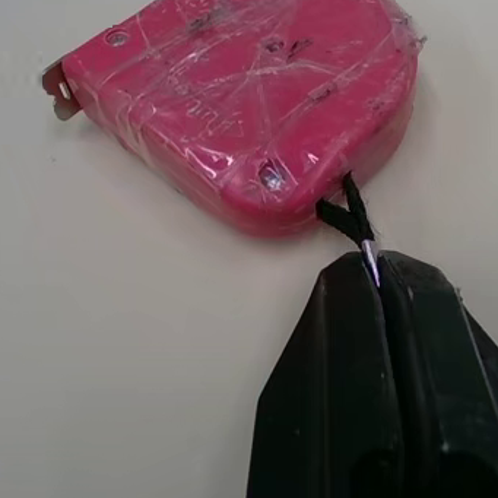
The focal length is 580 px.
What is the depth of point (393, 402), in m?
0.061
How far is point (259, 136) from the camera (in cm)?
10.2
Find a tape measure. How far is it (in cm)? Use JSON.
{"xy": [241, 98], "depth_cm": 10.8}
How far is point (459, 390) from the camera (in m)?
0.063
